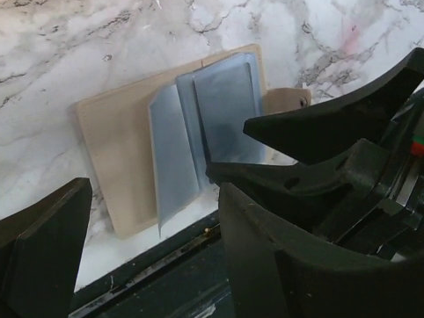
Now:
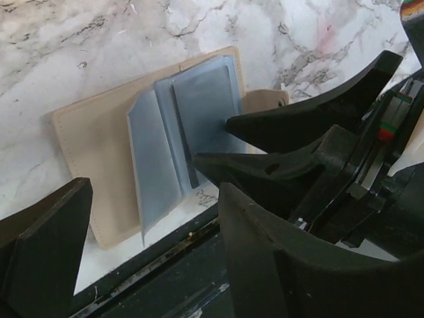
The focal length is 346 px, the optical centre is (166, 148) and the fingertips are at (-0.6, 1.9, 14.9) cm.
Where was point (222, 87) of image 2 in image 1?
[244, 84]
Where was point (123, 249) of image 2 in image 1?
[140, 240]
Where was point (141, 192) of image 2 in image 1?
[159, 185]
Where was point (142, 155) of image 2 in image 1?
[162, 149]
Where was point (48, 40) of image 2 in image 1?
[76, 33]
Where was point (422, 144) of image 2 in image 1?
out of view
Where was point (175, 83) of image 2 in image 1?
[196, 78]
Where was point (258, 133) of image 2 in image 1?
[278, 136]
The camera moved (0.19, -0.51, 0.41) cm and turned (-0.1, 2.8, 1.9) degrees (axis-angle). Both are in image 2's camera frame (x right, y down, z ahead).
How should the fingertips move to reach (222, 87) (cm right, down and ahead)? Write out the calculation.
Match in image 1: (244, 84)
Lens distortion: small
Corrected for the turn = (244, 84) rotated by (0.1, -2.8, -1.9) degrees = (224, 82)
Disparity in y = 82 - 87 = -5 px, too small to triangulate
Depth by eye ~ 26.2 cm
Right of the camera = (x - centre x) * depth / focal length = (222 - 166) * 26.2 / 346 = 4.2 cm
Down from the camera = (y - centre y) * depth / focal length = (87 - 148) * 26.2 / 346 = -4.6 cm
From the fingertips = (right, down, depth) - fingertips = (4.2, -4.6, 26.2) - (-0.6, 1.9, 14.9) = (4.8, -6.5, 11.3) cm
Would closing now pinch that exact spot? no
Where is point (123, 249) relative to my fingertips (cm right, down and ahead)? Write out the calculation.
Match in image 1: (140, 240)
Lens distortion: small
Corrected for the turn = (140, 240) rotated by (0.1, -2.8, -1.9) degrees = (126, 241)
Disparity in y = 241 - 249 = -8 px, too small to triangulate
Depth by eye ~ 26.2 cm
Right of the camera = (x - centre x) * depth / focal length = (123 - 166) * 26.2 / 346 = -3.3 cm
Down from the camera = (y - centre y) * depth / focal length = (249 - 148) * 26.2 / 346 = 7.6 cm
From the fingertips = (right, down, depth) - fingertips = (-3.3, 7.6, 26.2) - (-0.6, 1.9, 14.9) = (-2.7, 5.7, 11.3) cm
Would closing now pinch that exact spot? no
